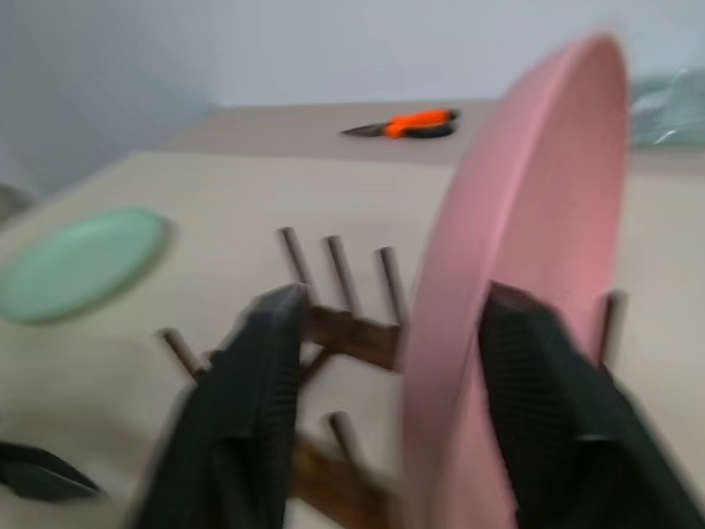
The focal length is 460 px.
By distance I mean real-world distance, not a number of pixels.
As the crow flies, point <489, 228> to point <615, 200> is 15.7cm.
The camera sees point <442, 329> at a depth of 8.7cm.
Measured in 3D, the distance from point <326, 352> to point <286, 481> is 23.0cm.
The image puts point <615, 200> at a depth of 20.8cm.
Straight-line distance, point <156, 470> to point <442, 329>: 5.4cm.
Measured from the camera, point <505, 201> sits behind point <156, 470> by 2.7cm.
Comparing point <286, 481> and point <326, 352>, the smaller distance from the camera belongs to point <286, 481>.
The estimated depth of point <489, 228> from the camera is 8.5cm.
